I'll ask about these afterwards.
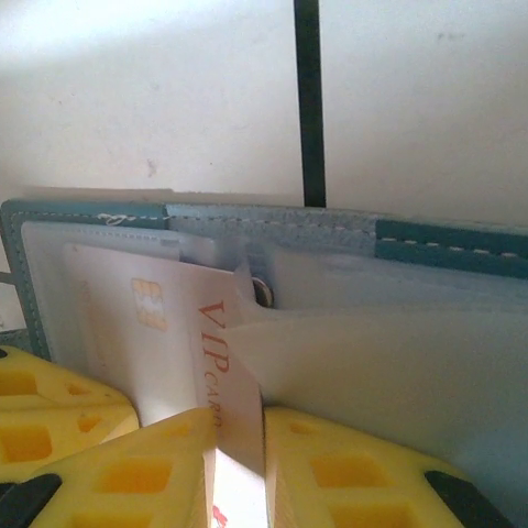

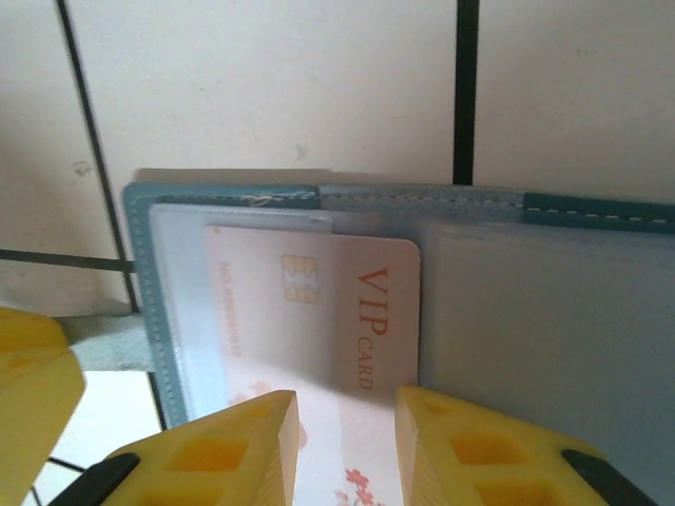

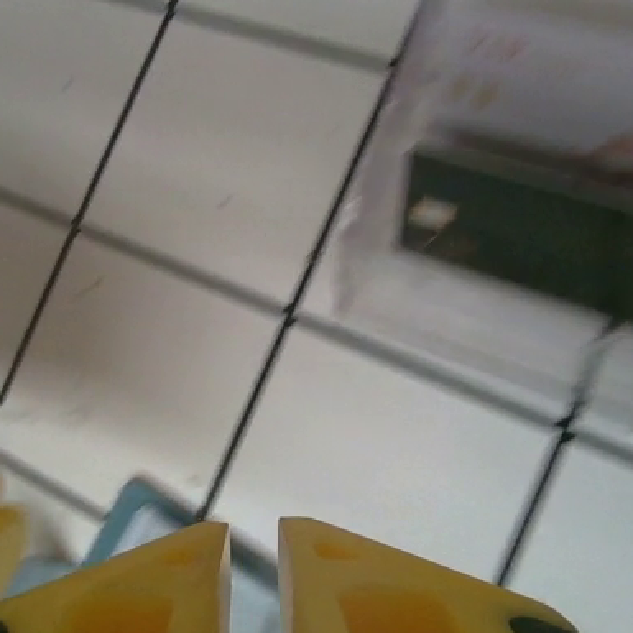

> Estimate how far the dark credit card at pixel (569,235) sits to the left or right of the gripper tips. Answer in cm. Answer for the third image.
right 9.0
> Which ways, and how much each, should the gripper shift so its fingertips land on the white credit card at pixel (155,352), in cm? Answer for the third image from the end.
left 1.9, up 1.1, forward 1.2
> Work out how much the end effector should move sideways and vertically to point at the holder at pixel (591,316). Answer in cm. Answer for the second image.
right 4.9, up 2.5
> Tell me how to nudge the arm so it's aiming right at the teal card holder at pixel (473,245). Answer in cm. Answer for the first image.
right 3.2, up 4.8
